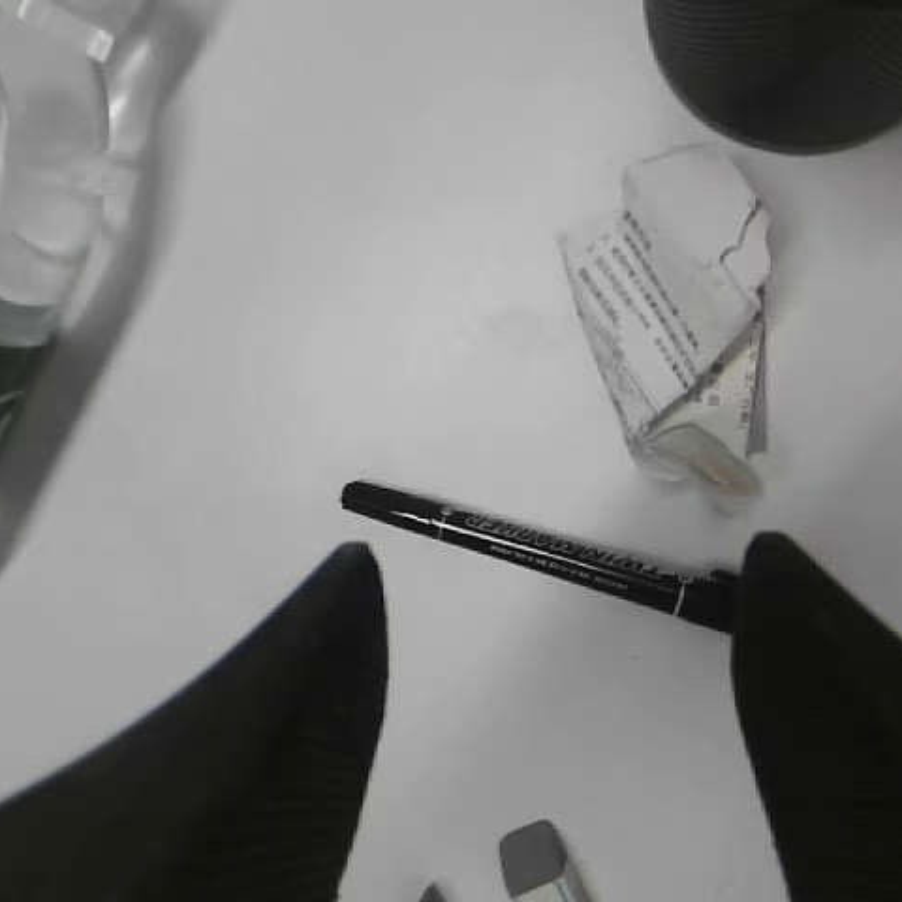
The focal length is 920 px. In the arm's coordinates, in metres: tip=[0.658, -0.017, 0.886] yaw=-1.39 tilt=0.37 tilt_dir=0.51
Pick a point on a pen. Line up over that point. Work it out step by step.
Pen: pixel (532, 545)
Spot straight below the gripper: (609, 479)
Error right in the image ≈ -0.019 m
Error up in the image ≈ -0.017 m
Image right, in the arm's axes = (cos(yaw), sin(yaw)) = (cos(-1.39), sin(-1.39)) = (0.180, -0.984)
Image up, in the arm's axes = (-sin(yaw), cos(yaw)) = (0.984, 0.180)
Move = error right × image right + error up × image up = -0.019 × (0.180, -0.984) + (-0.017) × (0.984, 0.180) = (-0.020, 0.016) m
Goal = tip + move = (0.658, -0.017) + (-0.020, 0.016) = (0.638, -0.001) m
Length of the move = √((-0.020)² + 0.016²) = 0.026 m
Lined up before moving (within 0.02 m)? 0.026 ≥ 0.02, so no
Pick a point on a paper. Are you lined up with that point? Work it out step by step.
Paper: pixel (681, 320)
Spot straight below the gripper: (609, 479)
Error right in the image ≈ 0.018 m
Error up in the image ≈ 0.041 m
Image right, in the arm's axes = (cos(yaw), sin(yaw)) = (cos(-1.39), sin(-1.39)) = (0.180, -0.984)
Image up, in the arm's axes = (-sin(yaw), cos(yaw)) = (0.984, 0.180)
Move = error right × image right + error up × image up = 0.018 × (0.180, -0.984) + 0.041 × (0.984, 0.180) = (0.044, -0.010) m
Goal = tip + move = (0.658, -0.017) + (0.044, -0.010) = (0.702, -0.027) m
Length of the move = √(0.044² + (-0.010)²) = 0.045 m
Lined up (within 0.02 m)? 0.045 ≥ 0.02, so no
